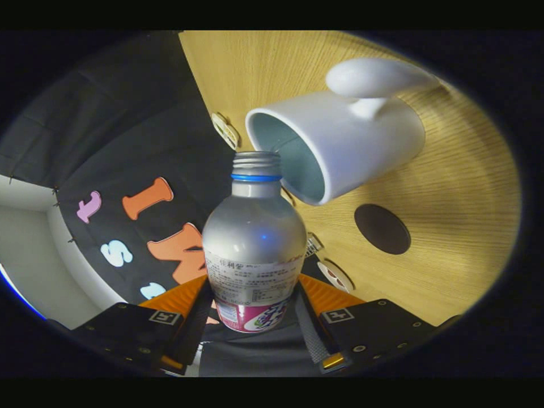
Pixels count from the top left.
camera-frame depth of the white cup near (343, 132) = 83 mm.
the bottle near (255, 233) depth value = 93 mm.
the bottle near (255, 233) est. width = 60 mm.
